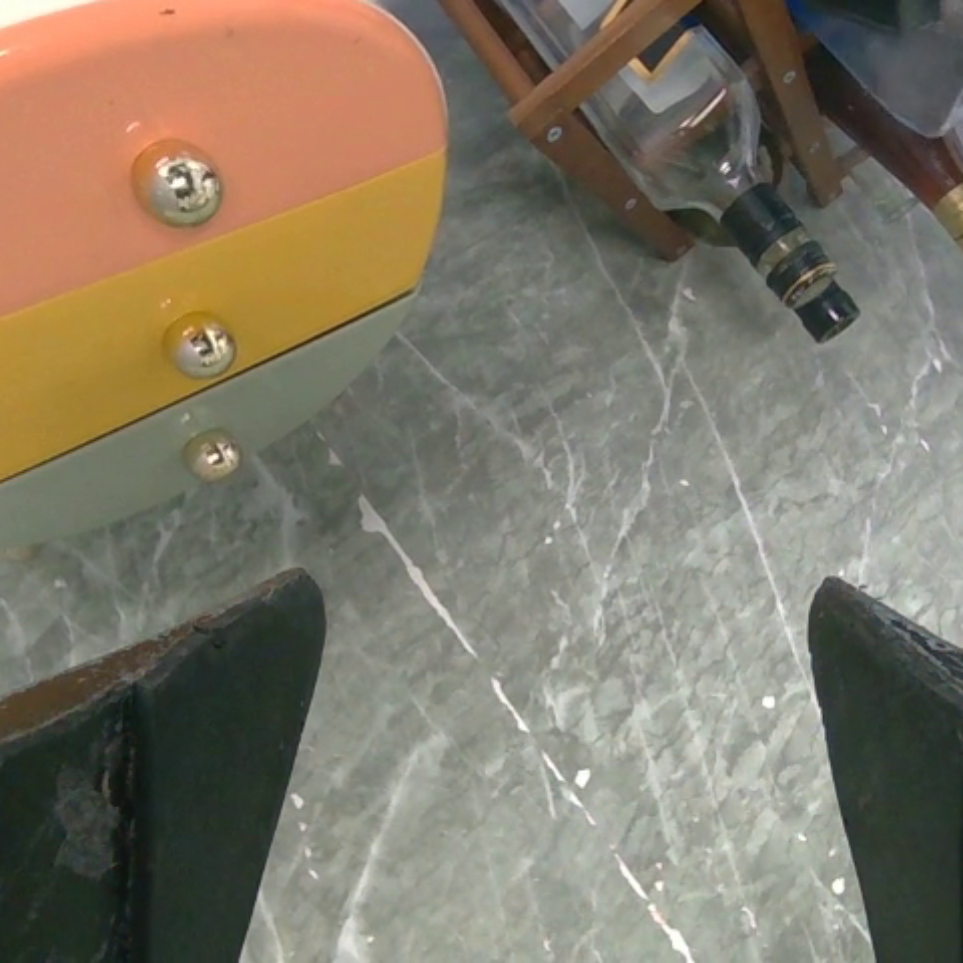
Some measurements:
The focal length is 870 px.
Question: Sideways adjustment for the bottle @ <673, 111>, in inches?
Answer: Right: 1.5 in

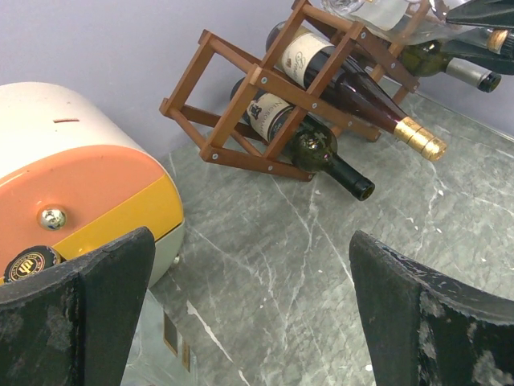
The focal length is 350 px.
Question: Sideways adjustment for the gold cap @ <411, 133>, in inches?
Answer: Right: 7.4 in

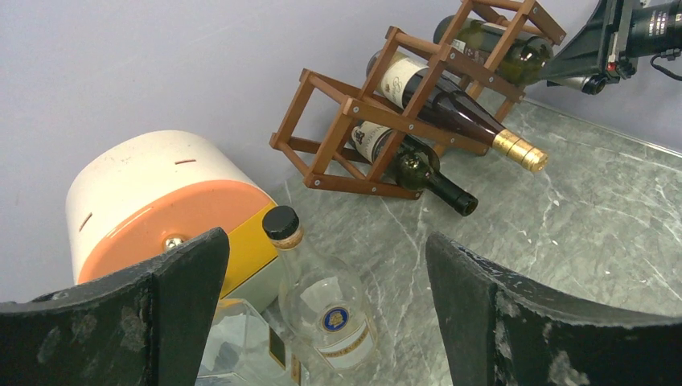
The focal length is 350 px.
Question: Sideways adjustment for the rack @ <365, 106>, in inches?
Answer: Right: 1.3 in

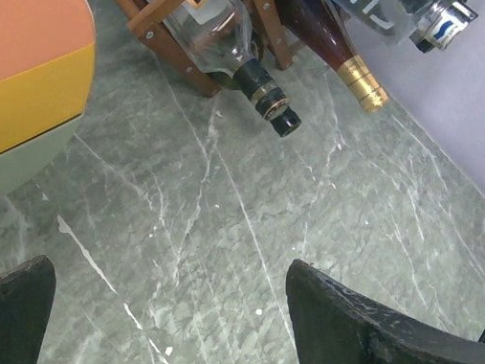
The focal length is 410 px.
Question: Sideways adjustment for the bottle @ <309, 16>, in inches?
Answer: Right: 5.6 in

